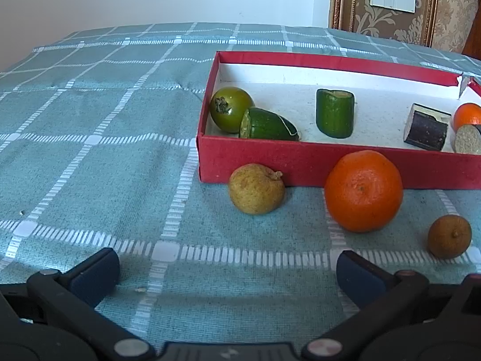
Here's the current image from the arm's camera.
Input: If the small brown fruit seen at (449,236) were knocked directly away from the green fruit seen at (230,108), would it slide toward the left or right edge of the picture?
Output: right
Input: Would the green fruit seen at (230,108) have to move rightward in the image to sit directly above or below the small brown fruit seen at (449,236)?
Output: yes
